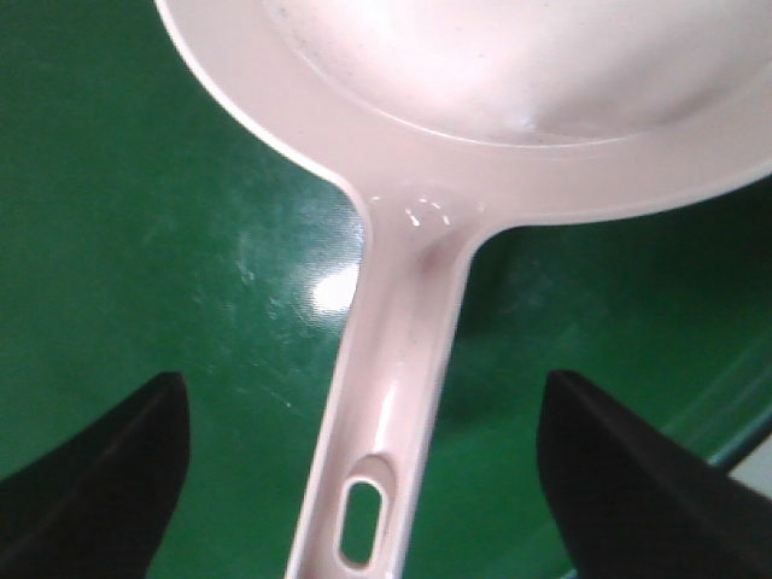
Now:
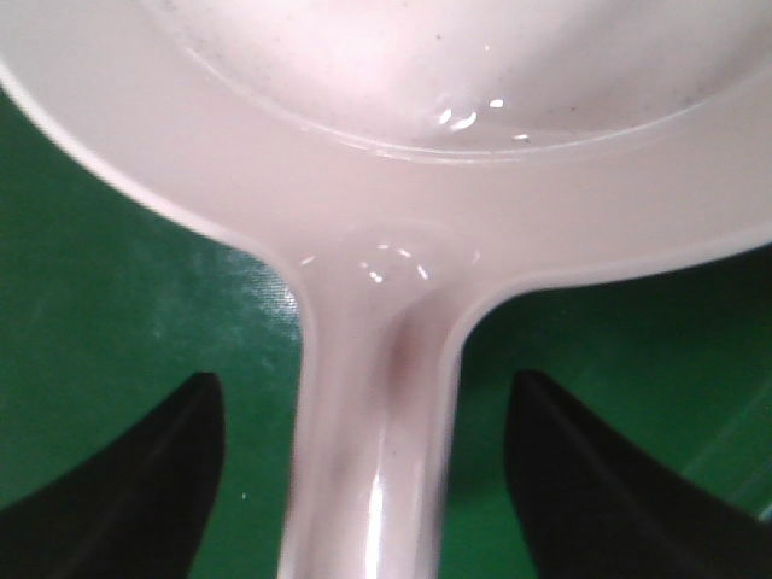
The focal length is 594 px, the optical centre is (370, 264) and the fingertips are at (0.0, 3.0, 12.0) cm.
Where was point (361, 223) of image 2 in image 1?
[409, 177]
